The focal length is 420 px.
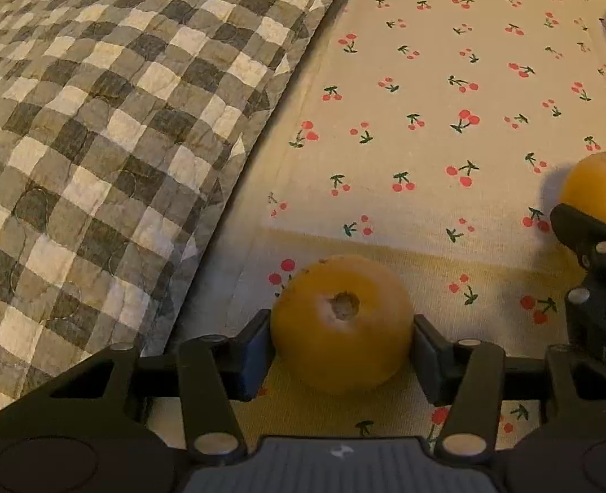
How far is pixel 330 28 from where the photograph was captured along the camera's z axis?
0.813 feet

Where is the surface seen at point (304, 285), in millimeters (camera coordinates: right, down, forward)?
(0, 13, 136)

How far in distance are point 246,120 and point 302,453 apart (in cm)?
15.7

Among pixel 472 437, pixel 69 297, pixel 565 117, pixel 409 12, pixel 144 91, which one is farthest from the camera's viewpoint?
pixel 409 12

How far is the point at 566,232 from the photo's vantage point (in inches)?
5.86

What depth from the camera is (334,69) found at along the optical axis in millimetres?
229

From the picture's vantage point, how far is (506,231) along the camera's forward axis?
0.578ft

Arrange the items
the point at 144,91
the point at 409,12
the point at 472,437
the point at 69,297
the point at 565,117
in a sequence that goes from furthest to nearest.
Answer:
the point at 409,12 → the point at 565,117 → the point at 144,91 → the point at 69,297 → the point at 472,437

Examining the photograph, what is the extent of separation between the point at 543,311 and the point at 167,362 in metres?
0.149

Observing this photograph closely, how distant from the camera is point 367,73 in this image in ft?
0.743

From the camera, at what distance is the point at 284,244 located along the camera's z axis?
18.5 centimetres

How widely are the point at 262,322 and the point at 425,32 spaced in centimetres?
21.4

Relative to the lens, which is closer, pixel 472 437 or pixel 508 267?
pixel 472 437

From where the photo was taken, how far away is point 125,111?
16.1cm

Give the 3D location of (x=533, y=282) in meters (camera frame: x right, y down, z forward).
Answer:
(0.100, 0.017, 0.164)

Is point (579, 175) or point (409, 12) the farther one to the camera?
point (409, 12)

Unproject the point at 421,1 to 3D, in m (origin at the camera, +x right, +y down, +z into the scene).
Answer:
(0.082, -0.174, 0.255)

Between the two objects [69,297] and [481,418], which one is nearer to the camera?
[481,418]

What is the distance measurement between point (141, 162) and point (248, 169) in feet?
0.196

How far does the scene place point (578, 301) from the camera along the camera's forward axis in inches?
4.03

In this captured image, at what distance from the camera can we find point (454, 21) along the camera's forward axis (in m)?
0.243

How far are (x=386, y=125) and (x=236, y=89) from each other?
3.12 inches

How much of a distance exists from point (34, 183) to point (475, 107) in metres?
0.219
